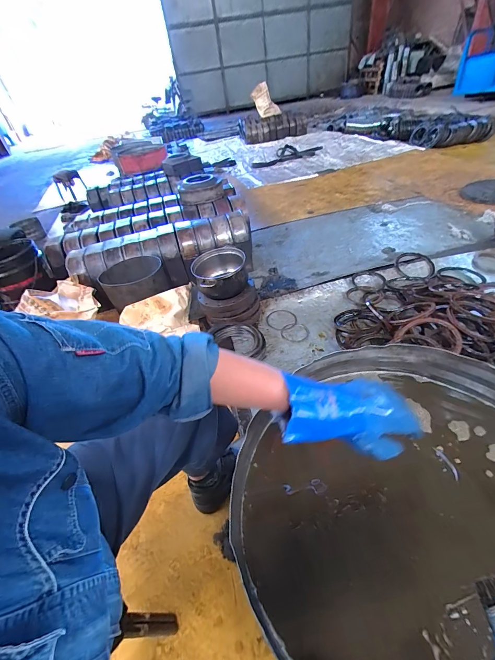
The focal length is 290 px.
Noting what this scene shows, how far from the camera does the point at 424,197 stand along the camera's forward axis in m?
2.055

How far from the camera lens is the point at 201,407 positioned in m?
0.359

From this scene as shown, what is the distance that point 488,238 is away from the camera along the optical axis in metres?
1.514

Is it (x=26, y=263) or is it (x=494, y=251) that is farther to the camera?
(x=26, y=263)

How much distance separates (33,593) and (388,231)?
6.332 ft

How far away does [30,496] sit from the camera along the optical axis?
245 millimetres

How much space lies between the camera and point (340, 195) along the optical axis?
7.334ft

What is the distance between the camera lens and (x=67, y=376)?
9.60 inches

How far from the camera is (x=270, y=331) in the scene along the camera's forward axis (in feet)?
3.870

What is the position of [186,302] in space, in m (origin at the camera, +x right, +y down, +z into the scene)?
(-0.257, -0.118, 1.230)

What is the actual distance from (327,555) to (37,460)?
45.3 centimetres

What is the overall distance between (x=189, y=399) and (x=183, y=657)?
630 mm

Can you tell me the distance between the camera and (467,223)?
1684 mm

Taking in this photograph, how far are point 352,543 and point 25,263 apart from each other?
195.0cm

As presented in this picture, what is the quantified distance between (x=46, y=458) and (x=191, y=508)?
65.6 centimetres

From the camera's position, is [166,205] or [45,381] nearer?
[45,381]

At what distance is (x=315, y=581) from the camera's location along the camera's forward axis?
44.5 centimetres

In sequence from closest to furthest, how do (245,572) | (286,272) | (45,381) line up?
(45,381), (245,572), (286,272)

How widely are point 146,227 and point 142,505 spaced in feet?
4.994

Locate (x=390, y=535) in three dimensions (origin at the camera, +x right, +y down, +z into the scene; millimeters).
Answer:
(228, 329, 465)

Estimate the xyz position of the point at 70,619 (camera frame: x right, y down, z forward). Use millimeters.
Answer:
(-131, 214, 215)

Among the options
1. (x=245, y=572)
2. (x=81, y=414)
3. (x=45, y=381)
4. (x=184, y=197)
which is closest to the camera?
(x=45, y=381)

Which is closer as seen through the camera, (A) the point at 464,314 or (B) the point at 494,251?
(A) the point at 464,314
